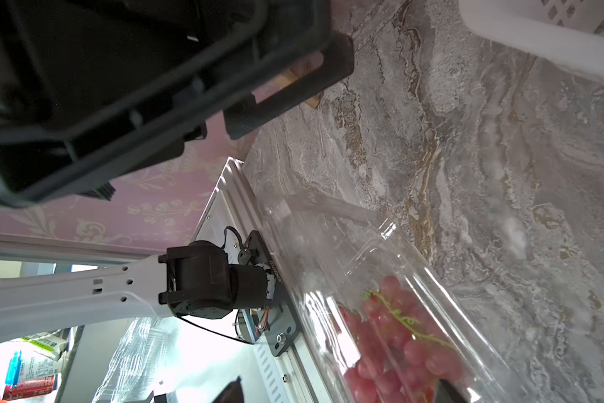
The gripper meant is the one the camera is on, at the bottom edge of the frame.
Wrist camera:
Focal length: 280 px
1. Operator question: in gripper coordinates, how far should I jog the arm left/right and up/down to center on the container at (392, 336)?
Right: 0.050m, then down: 0.094m
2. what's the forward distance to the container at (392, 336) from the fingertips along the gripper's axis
0.121m
